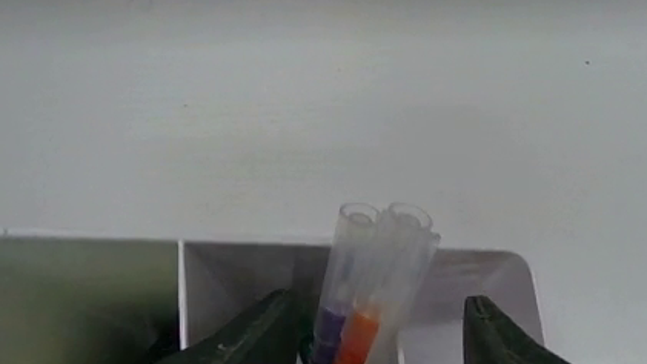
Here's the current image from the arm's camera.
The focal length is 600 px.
How far must the end effector move forward until its tips are level with the boxed pens at x=360, y=320?
0.005 m

If I wanted my jaws lined up with the boxed pens at x=360, y=320, how far would I slide sideways?
left by 0.005 m

